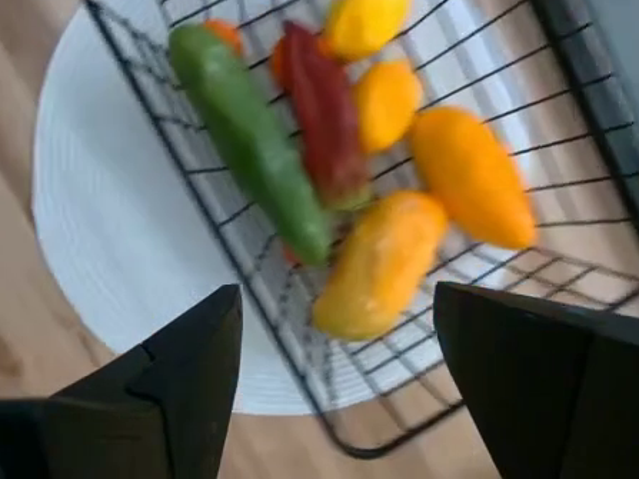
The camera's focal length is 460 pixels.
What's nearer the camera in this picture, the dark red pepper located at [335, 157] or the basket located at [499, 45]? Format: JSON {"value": "dark red pepper"}
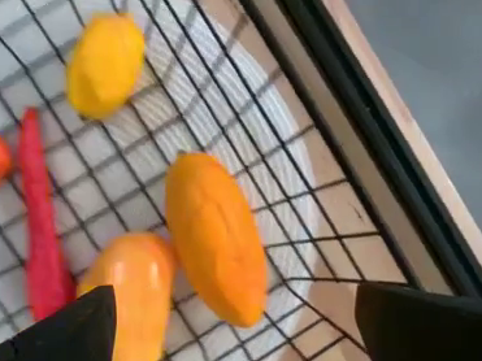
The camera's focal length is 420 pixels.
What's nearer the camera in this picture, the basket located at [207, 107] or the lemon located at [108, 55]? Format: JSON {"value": "lemon"}
